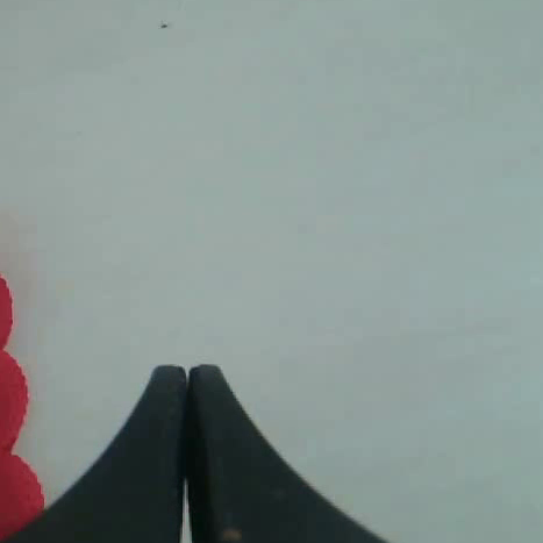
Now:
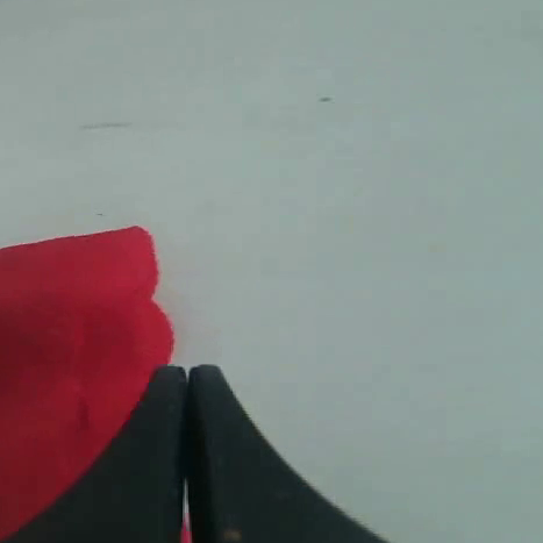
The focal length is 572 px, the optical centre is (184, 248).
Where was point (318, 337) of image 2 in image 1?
[165, 274]
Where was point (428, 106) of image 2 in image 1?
[261, 27]
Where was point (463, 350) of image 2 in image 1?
[302, 265]
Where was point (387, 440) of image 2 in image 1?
[236, 362]
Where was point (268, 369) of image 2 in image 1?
[117, 313]
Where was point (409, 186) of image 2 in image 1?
[246, 111]
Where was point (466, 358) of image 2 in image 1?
[306, 272]
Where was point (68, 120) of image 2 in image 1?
out of view
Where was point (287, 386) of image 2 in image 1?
[137, 327]
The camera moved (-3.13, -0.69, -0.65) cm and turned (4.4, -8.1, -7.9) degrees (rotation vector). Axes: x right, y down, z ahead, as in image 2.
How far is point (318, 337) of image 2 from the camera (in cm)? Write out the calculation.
Same point in image 1: (165, 274)
Lens distortion: small
Without the rotation = (165, 274) rotated by (-4.4, 8.1, 7.9) degrees = (240, 321)
Shift in x = 240 - 318 = -78 px
Pixels from centre = 240 - 184 = 56 px
Depth = (focal length * move right - pixels from centre * move ahead) / shift = (572 * (-3.13) - 56 * (-0.65)) / (-78) = (-1790.36 - (-36.4)) / (-78) = -1753.96 / (-78) = 22.5 cm
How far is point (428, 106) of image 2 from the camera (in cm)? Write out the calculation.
Same point in image 1: (261, 27)
Lens distortion: small
Without the rotation = (261, 27) rotated by (-4.4, 8.1, 7.9) degrees = (369, 88)
Shift in x = 369 - 428 = -59 px
Pixels from centre = 369 - 184 = 185 px
Depth = (focal length * move right - pixels from centre * move ahead) / shift = (572 * (-3.13) - 185 * (-0.65)) / (-59) = (-1790.36 - (-120.25)) / (-59) = -1670.11 / (-59) = 28.3 cm
